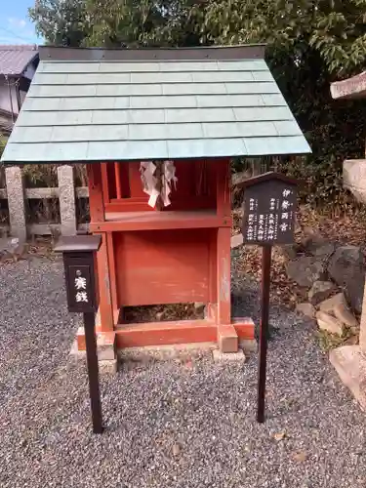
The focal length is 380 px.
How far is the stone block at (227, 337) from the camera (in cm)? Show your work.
Opposite edges: (227, 324), (227, 353)
Real size ≈ 22.4 cm
Apparent size = 353 − 324 = 29 px
Depth = focal length × real size / apparent size = 380 × 22.4 / 29 = 293.5 cm
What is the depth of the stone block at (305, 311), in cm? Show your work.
Opposite edges: (296, 304), (315, 313)
Real size ≈ 21.4 cm
Apparent size = √((315 − 296)² + (313 − 304)²) = 21 px
Depth = focal length × real size / apparent size = 380 × 21.4 / 21 = 387.2 cm
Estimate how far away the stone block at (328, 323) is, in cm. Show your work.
Opposite edges: (315, 316), (344, 330)
Real size ≈ 28.4 cm
Apparent size = √((344 − 315)² + (330 − 316)²) = 32 px
Depth = focal length × real size / apparent size = 380 × 28.4 / 32 = 337.2 cm
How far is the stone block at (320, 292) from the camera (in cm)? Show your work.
Opposite edges: (309, 301), (332, 282)
Real size ≈ 31.3 cm
Apparent size = √((332 − 309)² + (301 − 282)²) = 30 px
Depth = focal length × real size / apparent size = 380 × 31.3 / 30 = 396.5 cm
